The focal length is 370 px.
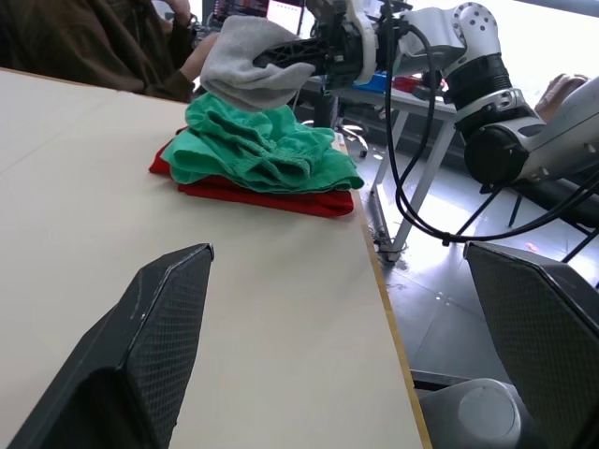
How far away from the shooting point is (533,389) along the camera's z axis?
7.1 centimetres

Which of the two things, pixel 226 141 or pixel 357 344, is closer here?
pixel 357 344

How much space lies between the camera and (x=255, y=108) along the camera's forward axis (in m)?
0.35

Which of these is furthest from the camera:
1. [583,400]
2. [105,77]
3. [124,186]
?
[105,77]

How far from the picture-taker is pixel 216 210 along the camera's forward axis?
0.39 meters

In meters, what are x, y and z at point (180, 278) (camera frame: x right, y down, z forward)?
(-0.025, 0.012, 0.077)

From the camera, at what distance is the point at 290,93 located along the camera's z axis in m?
0.34

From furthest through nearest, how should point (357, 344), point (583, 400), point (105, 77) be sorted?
point (105, 77), point (357, 344), point (583, 400)

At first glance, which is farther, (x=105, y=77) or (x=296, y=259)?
(x=105, y=77)

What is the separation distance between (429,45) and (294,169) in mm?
180

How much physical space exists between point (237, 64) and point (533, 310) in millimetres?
308

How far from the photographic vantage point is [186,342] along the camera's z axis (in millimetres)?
79

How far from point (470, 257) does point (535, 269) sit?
0.03 m

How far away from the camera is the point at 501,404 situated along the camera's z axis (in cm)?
36.2

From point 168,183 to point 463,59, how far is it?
1.082 ft

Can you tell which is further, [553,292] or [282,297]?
[282,297]

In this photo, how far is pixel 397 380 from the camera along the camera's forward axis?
25.7 centimetres

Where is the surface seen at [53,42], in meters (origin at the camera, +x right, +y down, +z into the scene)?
(-0.539, -0.396, 0.795)

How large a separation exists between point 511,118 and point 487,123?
0.02 m

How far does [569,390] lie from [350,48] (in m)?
0.32

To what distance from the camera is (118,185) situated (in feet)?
1.25

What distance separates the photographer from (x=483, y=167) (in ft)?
1.15

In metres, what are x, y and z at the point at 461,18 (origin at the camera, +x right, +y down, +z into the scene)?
(0.152, -0.192, 0.340)
